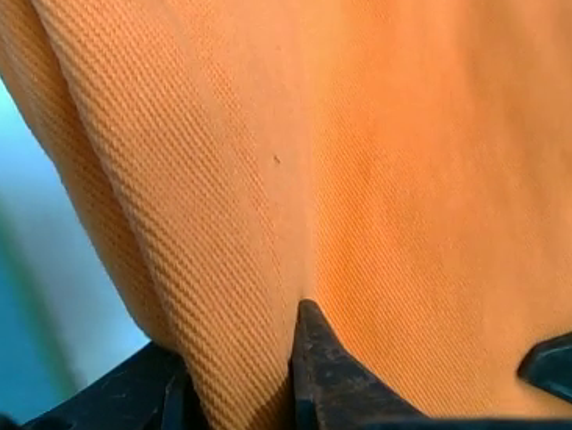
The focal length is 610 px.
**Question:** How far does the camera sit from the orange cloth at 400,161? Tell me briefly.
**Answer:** 0.191 metres from the camera.

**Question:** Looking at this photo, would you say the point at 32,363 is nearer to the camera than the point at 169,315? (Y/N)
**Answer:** N.

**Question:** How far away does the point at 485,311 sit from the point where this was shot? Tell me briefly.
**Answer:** Somewhere near 0.199 metres.

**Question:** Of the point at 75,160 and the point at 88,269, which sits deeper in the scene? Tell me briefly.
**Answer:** The point at 88,269.

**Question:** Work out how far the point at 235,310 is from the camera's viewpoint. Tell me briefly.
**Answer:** It's 0.090 metres away.

